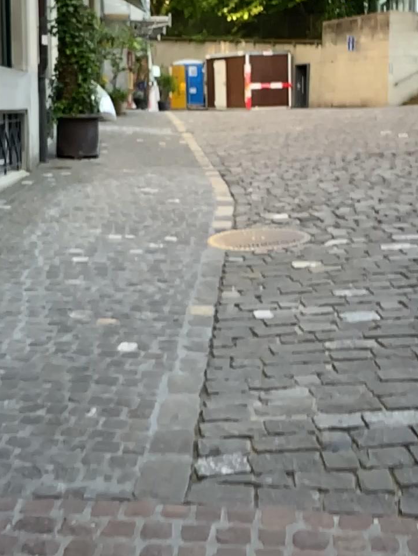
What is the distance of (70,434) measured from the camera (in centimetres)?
332

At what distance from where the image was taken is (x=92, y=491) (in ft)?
9.60

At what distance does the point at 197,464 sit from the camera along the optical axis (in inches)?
122

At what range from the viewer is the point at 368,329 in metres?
4.37

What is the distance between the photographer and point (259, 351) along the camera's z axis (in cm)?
413

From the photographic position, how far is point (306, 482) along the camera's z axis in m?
2.99

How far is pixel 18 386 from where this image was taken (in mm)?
3733

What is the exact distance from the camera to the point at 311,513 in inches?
111

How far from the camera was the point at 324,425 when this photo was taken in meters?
3.40
